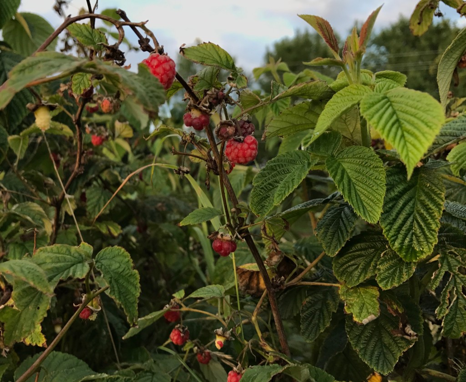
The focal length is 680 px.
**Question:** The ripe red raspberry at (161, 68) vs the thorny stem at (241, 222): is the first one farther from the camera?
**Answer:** No

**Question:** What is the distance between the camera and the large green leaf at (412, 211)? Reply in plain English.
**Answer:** It's about 435 mm away.

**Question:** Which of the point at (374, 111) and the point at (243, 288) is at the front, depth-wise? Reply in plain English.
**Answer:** The point at (374, 111).

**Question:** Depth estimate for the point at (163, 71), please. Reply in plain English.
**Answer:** 401 mm.

